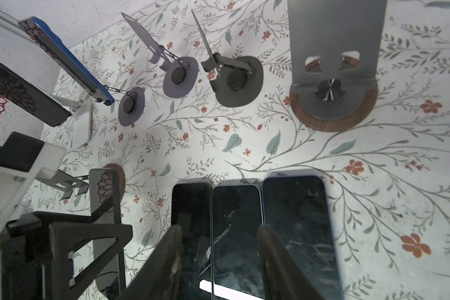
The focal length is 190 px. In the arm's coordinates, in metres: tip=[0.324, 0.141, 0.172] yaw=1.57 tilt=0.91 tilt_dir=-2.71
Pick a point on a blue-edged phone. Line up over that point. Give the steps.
Blue-edged phone: pixel (34, 26)
Where the gripper would land: (280, 218)
Gap right in the picture ~ -0.266 m
Gap up in the picture ~ 0.222 m
Picture right, in the arm's axes = (cos(yaw), sin(yaw)) = (cos(1.57), sin(1.57)) = (0.001, 1.000)
Picture up, in the arm's axes = (-sin(yaw), cos(yaw)) = (-1.000, 0.001)
Move = gap right * picture right + gap up * picture up = -0.266 * (0.001, 1.000) + 0.222 * (-1.000, 0.001) = (-0.222, -0.266) m
Target = tip + move = (0.324, 0.141) + (-0.222, -0.266) = (0.102, -0.125) m
Length of the move = sqrt((-0.222)**2 + (-0.266)**2) = 0.346 m
Lined up to begin with (within 0.02 m)? 0.346 >= 0.02, so no
